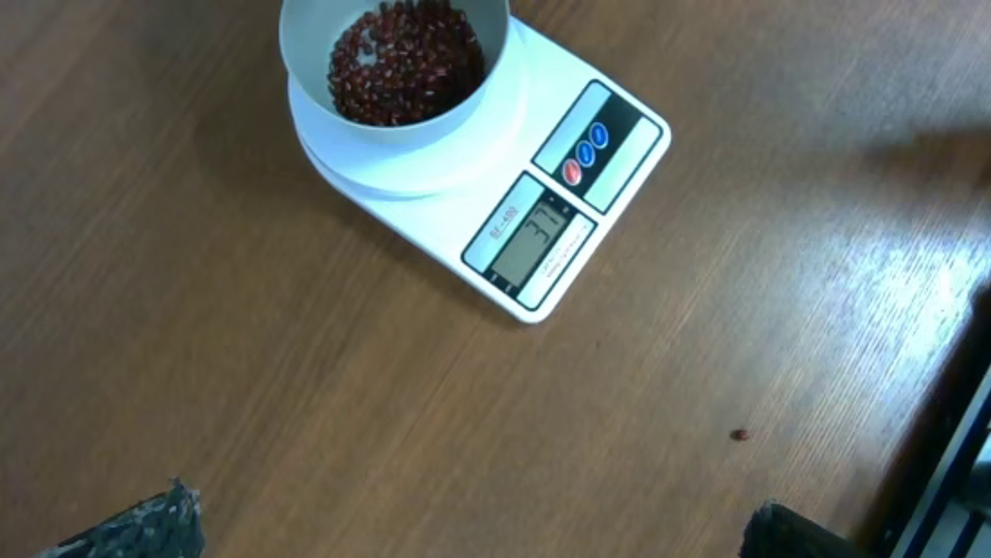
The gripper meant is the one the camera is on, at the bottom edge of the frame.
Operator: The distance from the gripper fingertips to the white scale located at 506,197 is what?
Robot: Roughly 27.8 centimeters.
